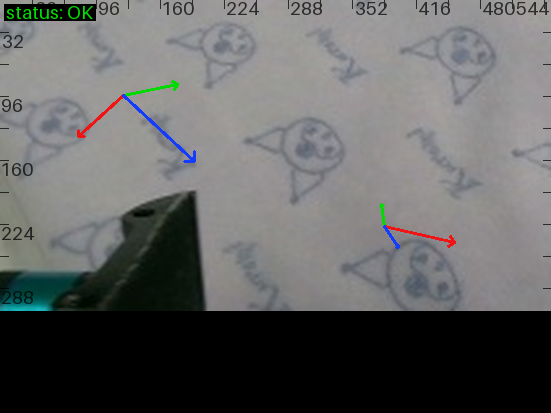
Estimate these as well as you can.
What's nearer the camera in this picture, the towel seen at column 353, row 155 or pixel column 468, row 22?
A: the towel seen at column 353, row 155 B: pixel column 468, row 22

A

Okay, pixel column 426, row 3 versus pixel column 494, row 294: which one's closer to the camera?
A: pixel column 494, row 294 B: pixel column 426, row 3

A

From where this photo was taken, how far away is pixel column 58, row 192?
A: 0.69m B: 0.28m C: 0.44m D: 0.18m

D

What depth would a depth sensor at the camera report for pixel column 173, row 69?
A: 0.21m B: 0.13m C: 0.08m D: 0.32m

A

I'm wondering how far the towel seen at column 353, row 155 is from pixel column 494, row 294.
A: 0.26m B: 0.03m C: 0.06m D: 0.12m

C

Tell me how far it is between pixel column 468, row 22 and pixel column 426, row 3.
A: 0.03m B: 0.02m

B

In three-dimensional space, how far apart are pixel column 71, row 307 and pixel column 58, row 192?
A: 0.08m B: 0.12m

B

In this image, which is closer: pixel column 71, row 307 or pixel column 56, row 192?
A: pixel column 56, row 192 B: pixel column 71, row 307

B

